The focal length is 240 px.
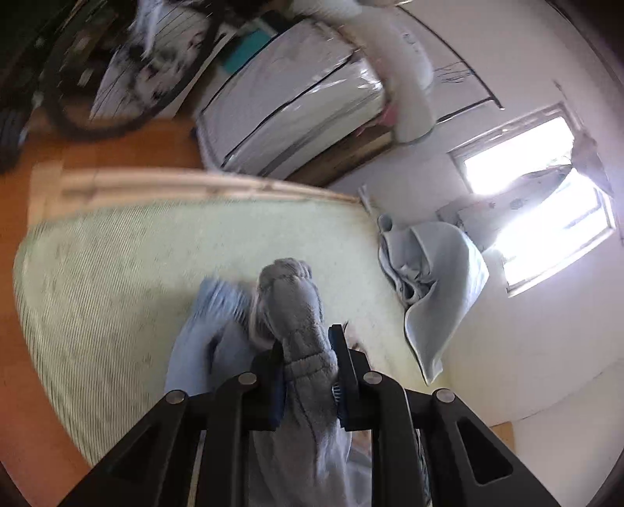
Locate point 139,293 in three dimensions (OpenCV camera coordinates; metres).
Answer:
(-0.167, 0.024, 0.195)

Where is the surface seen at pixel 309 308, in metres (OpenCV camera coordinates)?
(0.000, 0.016, 0.097)

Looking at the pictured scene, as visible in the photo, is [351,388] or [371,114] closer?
[351,388]

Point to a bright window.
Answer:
(557,214)

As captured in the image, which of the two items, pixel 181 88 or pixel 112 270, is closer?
pixel 112 270

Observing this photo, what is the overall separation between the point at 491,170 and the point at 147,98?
5.884 feet

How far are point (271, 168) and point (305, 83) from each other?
14.73 inches

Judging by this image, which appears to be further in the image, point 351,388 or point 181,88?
point 181,88

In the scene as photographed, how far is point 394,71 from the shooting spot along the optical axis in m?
0.600

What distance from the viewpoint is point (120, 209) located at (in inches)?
7.90

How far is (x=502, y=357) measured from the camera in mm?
1138

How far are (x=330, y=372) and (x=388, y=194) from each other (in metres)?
1.404

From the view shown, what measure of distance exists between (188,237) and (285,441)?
0.851 feet

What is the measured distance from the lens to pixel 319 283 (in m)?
0.471

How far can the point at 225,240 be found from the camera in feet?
1.044

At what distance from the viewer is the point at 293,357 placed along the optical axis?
9.0 centimetres

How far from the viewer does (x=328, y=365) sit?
0.086 m

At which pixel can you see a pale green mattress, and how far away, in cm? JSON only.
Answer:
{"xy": [117, 273], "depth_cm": 18.0}

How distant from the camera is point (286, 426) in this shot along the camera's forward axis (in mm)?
81
